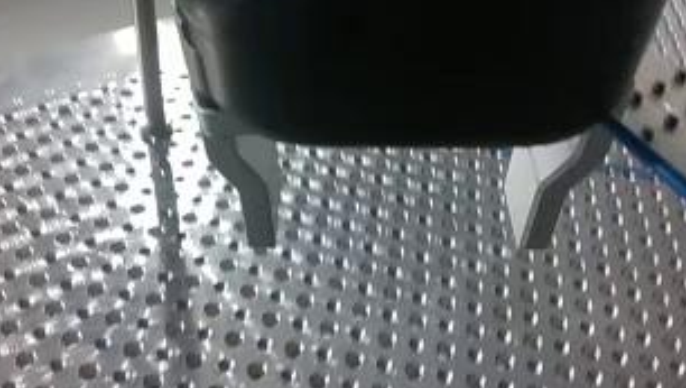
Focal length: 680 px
Q: does the thin upright post at <146, 21> exceed 27 inches in distance from the camera
A: No.
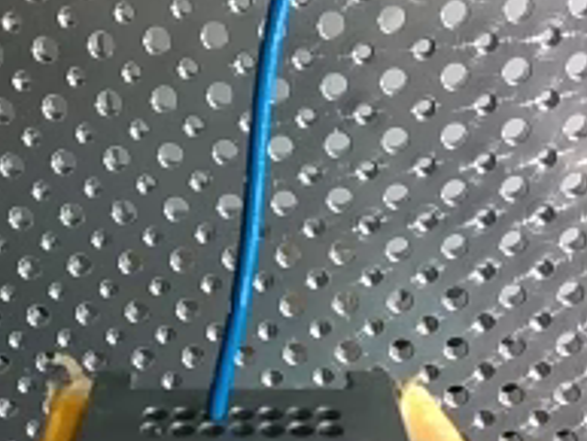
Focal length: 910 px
Q: does the spot at <223, 281> exceed 20 inches in distance from the camera
A: No.
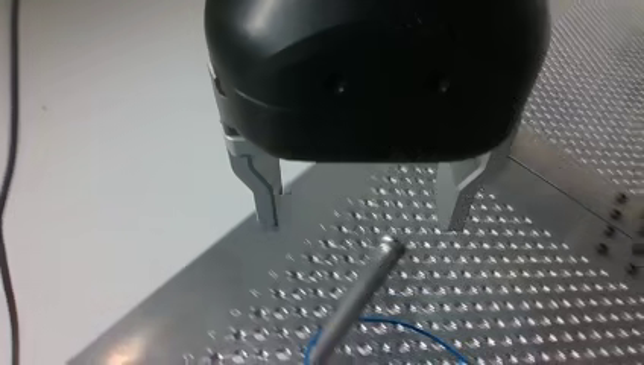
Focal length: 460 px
Q: does the upright post at <357, 297> exceed 17 inches in distance from the camera
A: No.
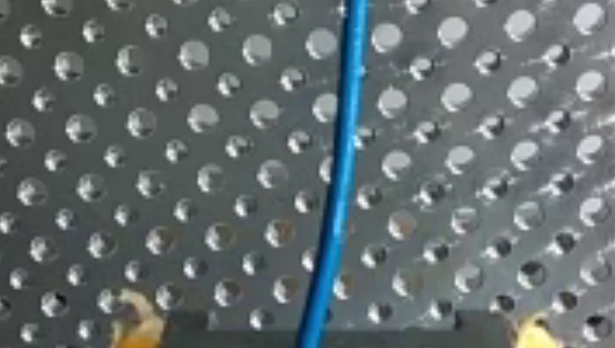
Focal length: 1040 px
Q: does the spot at <495, 182> exceed 8 inches in distance from the camera
A: Yes.
